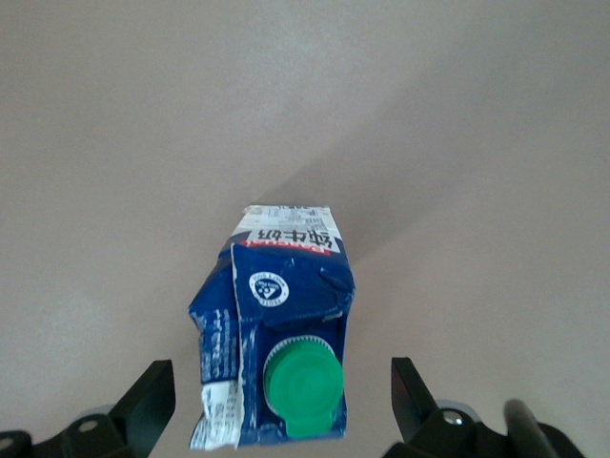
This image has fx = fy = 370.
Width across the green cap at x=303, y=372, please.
around 3.2 cm

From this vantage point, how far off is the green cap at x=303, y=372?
around 14.4 cm

